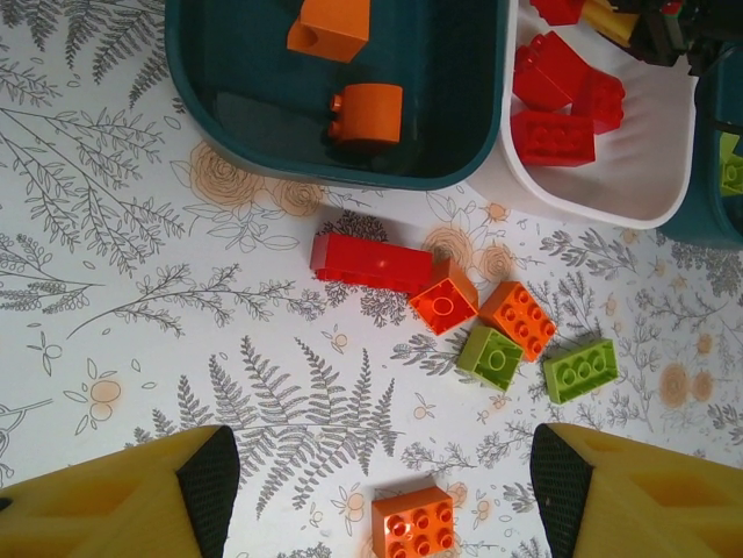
Tell me which way the white tub at 615,186 should move sideways to be centred in the frame. -> left
Where the white tub at 615,186 is the reference, is the long red brick at 372,262 right or left of it in the photo? -> left
